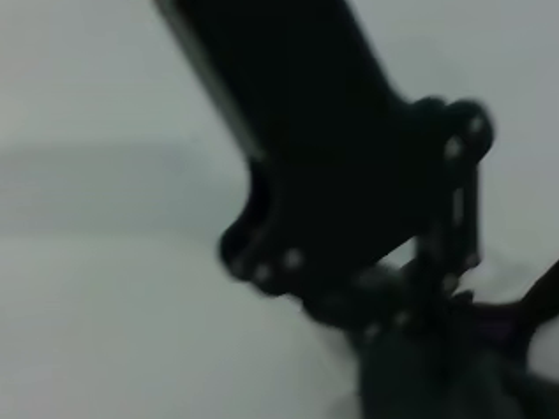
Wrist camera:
> Where along the depth axis is the spot at <556, 155>, counting from the camera? Reply in plain English.
Depth: 46.1 centimetres.
> Is the spot at <223, 50> in front of the spot at <431, 2>, as seen from the camera?
yes
> Which would the camera see as farther away: the spot at <438, 191> or the spot at <522, 11>? Reply in plain English.
The spot at <522, 11> is further.
